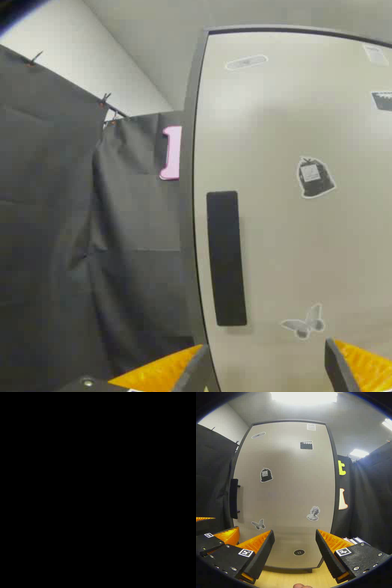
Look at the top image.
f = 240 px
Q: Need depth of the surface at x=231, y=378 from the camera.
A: The estimated depth of the surface at x=231, y=378 from the camera is 21.9 cm.
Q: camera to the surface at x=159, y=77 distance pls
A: By my estimate, the surface at x=159, y=77 is 265.0 cm from the camera.
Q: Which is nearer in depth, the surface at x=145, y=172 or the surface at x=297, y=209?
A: Between the surface at x=145, y=172 and the surface at x=297, y=209, the one closer to the camera is the surface at x=297, y=209.
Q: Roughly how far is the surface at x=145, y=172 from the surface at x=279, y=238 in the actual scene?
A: Straight-line distance, the surface at x=145, y=172 to the surface at x=279, y=238: 109.3 cm.
